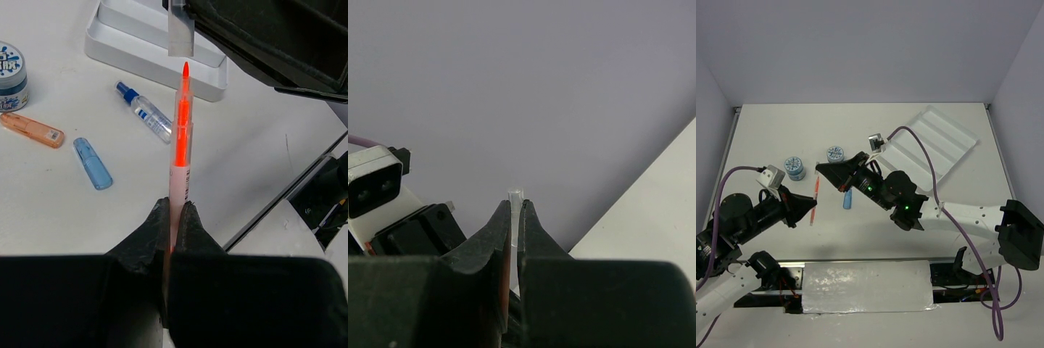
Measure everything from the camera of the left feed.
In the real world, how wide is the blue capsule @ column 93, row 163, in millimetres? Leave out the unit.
25
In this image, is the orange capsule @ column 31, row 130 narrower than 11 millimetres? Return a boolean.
false
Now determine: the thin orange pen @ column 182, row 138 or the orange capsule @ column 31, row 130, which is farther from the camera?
orange capsule
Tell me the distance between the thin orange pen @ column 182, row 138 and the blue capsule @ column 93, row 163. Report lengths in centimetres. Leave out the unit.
31.5
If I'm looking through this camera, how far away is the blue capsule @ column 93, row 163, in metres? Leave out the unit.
0.408
